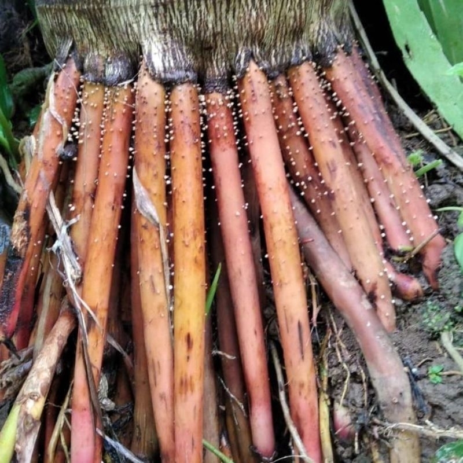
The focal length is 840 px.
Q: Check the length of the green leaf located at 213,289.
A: 1.3 inches.
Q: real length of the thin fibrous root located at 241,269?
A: close to 8.7 inches
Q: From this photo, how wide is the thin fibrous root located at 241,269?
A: It measures about 0.6 inches.
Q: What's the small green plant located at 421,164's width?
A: Around 0.7 inches, I'd say.
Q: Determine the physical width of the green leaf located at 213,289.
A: That'd be about 0.2 inches.
